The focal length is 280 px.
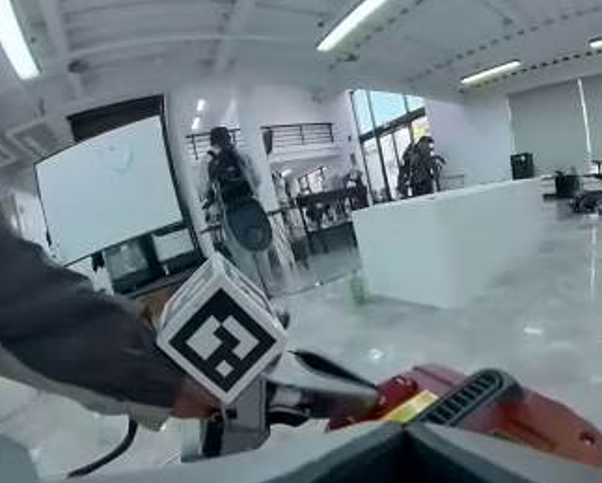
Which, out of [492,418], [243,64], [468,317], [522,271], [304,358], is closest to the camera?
[492,418]

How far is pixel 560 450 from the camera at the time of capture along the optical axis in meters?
0.104

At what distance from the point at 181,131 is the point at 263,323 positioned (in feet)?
14.183

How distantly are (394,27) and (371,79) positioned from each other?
1.475 meters

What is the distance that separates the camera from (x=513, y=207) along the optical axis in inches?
58.34

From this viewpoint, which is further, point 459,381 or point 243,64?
point 243,64

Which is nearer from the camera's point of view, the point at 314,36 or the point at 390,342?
the point at 390,342

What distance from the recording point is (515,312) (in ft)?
3.231

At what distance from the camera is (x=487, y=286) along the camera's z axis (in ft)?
4.434

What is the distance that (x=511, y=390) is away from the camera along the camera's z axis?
15.7 centimetres

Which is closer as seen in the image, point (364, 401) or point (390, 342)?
point (364, 401)

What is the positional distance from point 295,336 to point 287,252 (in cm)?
258.1

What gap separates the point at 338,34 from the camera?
297.4cm

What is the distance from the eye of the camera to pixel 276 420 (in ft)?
0.789

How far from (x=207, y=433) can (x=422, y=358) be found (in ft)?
3.094

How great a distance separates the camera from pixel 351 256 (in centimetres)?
339.4

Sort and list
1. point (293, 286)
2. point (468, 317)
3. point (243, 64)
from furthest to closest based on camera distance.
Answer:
point (243, 64) > point (293, 286) > point (468, 317)

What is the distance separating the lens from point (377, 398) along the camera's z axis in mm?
243

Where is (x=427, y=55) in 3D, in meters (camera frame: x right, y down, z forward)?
(1.843, -3.227, 4.066)

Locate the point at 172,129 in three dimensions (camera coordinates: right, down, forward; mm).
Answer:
(-1751, -1468, 3853)

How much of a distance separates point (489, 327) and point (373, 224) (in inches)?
35.59

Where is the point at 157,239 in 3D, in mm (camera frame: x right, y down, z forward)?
(-2155, -64, 4393)

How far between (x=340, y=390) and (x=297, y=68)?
4839 mm
